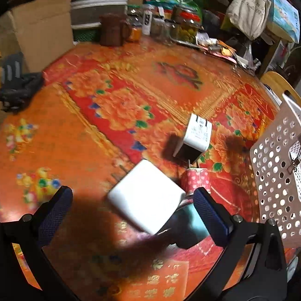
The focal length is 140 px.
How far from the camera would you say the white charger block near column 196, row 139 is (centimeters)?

Looks like 14.9 cm.

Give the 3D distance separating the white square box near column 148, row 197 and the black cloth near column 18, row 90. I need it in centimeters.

Straight line: 27.6 cm.

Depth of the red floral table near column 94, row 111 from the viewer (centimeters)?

21.1 cm or so.

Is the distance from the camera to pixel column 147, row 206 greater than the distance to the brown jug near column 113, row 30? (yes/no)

No

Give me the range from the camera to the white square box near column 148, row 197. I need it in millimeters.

It's 125 mm away.

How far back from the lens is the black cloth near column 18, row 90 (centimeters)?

Roughly 15.3 cm.

